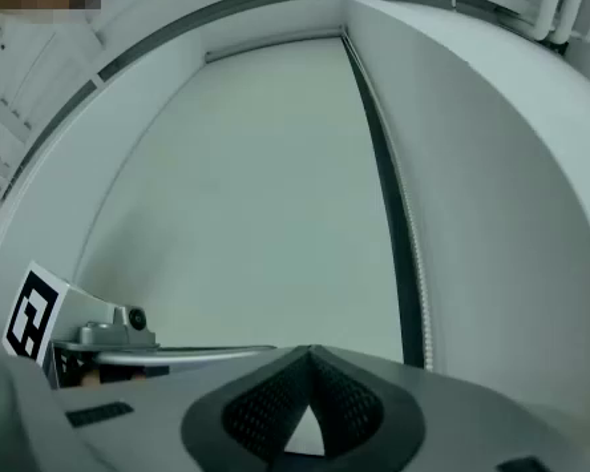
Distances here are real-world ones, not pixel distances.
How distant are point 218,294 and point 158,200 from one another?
0.296 metres

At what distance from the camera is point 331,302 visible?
0.915ft

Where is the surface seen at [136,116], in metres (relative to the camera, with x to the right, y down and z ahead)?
(-0.578, -0.433, 0.565)

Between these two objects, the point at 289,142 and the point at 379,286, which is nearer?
the point at 379,286

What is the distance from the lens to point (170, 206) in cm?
41.3

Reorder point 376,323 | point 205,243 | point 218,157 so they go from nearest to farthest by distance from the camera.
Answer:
point 376,323 < point 205,243 < point 218,157

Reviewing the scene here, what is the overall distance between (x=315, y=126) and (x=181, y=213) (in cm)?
35.4

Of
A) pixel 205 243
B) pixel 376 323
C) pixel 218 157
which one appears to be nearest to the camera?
pixel 376 323

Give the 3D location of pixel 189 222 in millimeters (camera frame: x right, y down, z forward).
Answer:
(-213, -27, 383)

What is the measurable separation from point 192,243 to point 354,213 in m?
0.301

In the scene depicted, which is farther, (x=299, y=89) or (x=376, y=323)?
(x=299, y=89)

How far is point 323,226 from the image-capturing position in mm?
329

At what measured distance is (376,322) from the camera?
10.00 inches

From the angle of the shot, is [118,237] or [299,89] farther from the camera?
[299,89]

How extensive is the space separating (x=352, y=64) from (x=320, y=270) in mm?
732

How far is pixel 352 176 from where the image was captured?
1.174 feet

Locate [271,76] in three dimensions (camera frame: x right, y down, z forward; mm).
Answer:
(-87, -561, 602)

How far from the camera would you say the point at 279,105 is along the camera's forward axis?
499 millimetres

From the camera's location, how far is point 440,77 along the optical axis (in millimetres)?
145

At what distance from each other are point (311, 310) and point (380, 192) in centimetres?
23.1

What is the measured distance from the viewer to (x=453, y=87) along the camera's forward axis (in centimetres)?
12.7

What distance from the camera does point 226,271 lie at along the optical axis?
1.069ft

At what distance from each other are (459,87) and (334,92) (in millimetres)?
461
